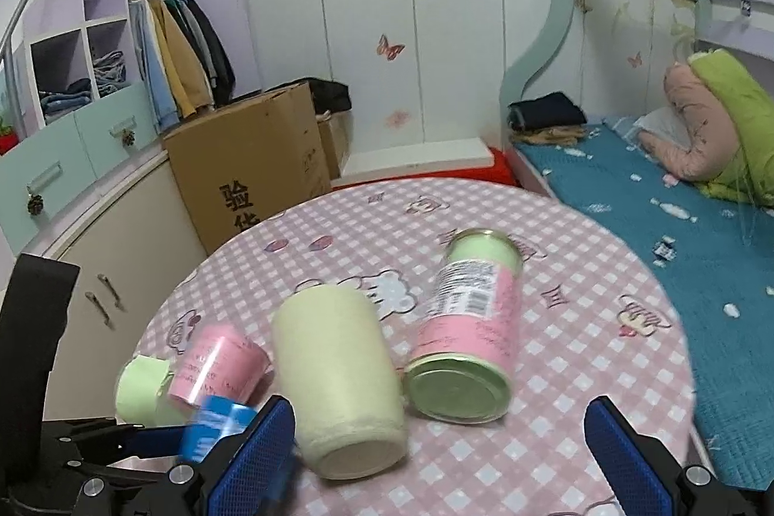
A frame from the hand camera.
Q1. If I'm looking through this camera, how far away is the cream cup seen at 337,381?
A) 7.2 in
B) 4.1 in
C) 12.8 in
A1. A

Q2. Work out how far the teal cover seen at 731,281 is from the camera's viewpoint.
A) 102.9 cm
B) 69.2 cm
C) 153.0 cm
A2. B

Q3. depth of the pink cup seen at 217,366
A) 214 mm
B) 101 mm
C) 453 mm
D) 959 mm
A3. A

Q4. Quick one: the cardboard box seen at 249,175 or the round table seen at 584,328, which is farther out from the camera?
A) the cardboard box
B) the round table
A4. A

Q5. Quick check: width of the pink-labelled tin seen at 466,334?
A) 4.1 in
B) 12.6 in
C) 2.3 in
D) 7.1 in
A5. C

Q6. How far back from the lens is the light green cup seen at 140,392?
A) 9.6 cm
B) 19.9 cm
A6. B

